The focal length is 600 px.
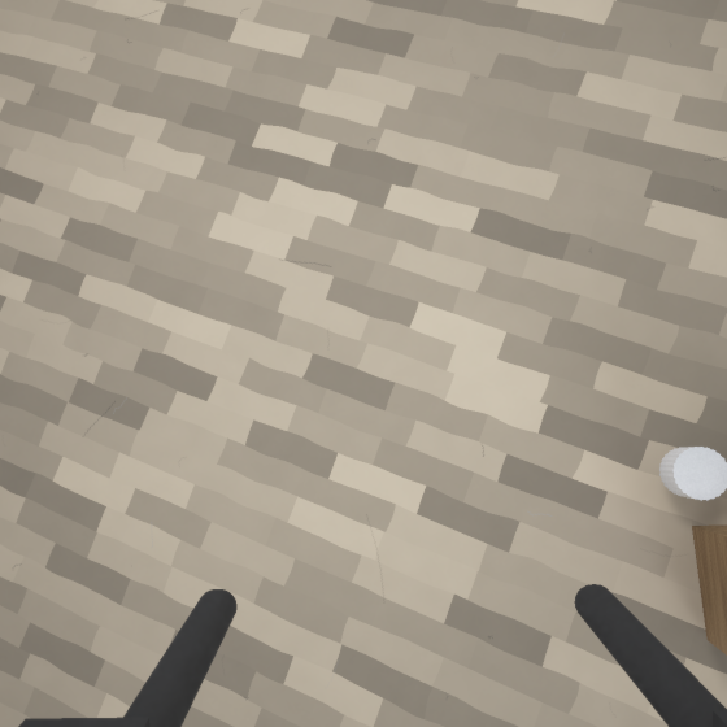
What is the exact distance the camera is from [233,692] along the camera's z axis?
287mm

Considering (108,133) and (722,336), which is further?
(108,133)

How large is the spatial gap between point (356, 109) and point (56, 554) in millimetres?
281

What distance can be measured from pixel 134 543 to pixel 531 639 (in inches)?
7.77

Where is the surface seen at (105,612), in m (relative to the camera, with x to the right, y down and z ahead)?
(-0.130, 0.125, 0.304)

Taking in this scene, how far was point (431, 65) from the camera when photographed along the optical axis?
31.8 cm

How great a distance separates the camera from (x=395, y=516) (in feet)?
0.940

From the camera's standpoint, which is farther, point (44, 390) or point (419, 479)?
point (44, 390)

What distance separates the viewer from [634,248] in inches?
11.26

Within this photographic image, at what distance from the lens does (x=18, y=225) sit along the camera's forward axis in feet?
1.140

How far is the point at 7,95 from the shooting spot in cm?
36.3

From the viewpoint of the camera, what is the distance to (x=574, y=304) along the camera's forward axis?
28.7 centimetres

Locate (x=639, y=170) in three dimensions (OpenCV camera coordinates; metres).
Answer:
(0.133, -0.093, 0.291)

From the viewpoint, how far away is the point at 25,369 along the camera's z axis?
0.333 m

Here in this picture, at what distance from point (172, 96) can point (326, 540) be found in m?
0.259

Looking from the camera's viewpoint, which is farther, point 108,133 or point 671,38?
point 108,133

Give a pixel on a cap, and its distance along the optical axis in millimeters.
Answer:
(693, 473), 250 millimeters

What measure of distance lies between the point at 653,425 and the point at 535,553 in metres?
0.079
